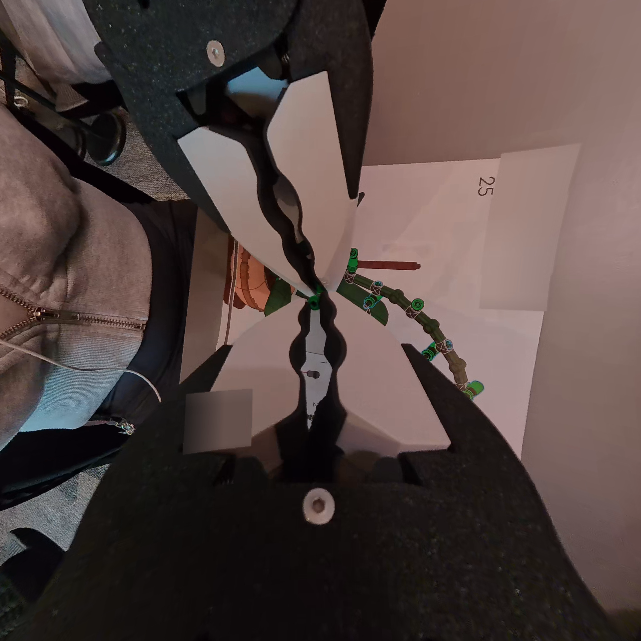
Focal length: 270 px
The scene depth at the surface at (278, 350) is 9 cm.
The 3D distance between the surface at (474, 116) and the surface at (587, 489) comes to 18 cm.
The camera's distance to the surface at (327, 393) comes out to 16 cm.
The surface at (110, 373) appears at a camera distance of 28 cm.
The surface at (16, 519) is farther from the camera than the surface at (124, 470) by 145 cm.
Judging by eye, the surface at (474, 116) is 13 cm from the camera.
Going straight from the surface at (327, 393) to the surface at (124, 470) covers 11 cm.
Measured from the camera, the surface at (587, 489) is 12 cm away.
